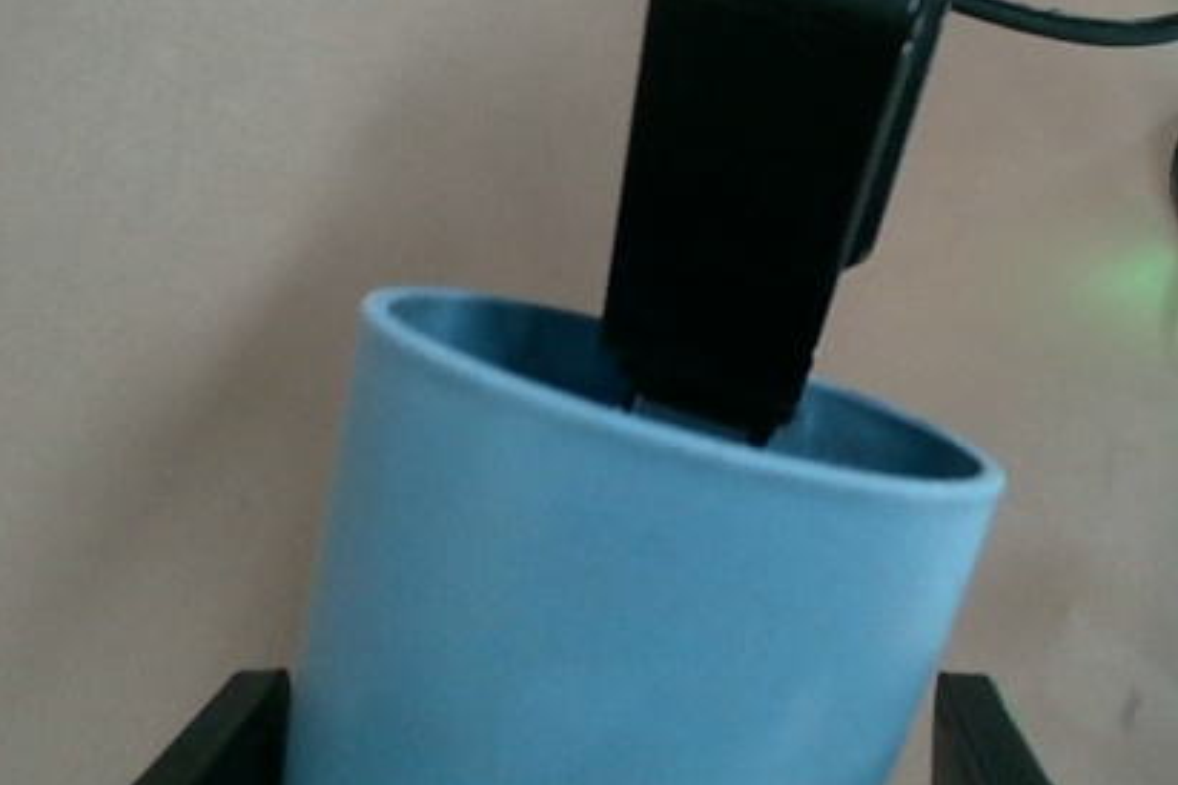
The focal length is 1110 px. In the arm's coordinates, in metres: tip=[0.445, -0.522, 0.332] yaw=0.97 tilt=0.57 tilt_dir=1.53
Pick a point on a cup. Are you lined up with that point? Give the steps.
Cup: pixel (623, 654)
Where the gripper would land: (615, 741)
Gap right in the image ≈ -0.021 m
Gap up in the image ≈ 0.017 m
Image right, in the arm's axes = (cos(yaw), sin(yaw)) = (cos(0.97), sin(0.97)) = (0.565, 0.825)
Image up, in the arm's axes = (-sin(yaw), cos(yaw)) = (-0.825, 0.565)
Move = gap right × image right + gap up × image up = -0.021 × (0.565, 0.825) + 0.017 × (-0.825, 0.565) = (-0.026, -0.008) m
Goal = tip + move = (0.445, -0.522) + (-0.026, -0.008) = (0.419, -0.530) m
Length of the move = √((-0.026)² + (-0.008)²) = 0.027 m
Lined up (within 0.02 m)? 0.027 ≥ 0.02, so no
